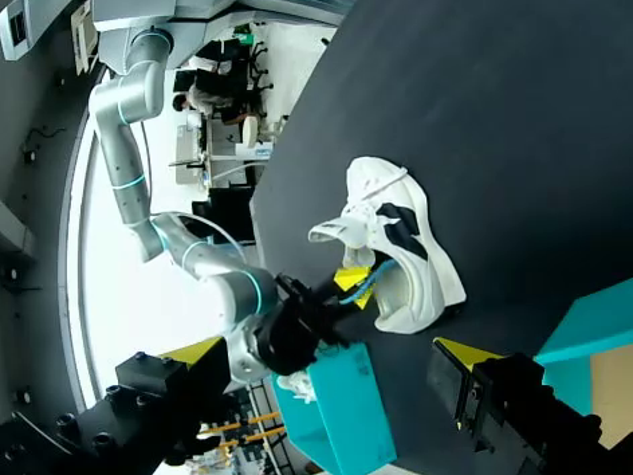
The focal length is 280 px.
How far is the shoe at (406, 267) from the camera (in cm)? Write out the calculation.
True size ~ 21.8 cm
Edge pixels: (347, 190), (441, 313)
Size in the image = sqrt((441 - 347)**2 + (313 - 190)**2) = 155 px
Depth = focal length * true size / size in the image = 280 * 21.8 / 155 = 39.4 cm
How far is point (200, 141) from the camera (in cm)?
322.8
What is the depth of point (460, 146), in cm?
33.0
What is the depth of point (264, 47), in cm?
341.2
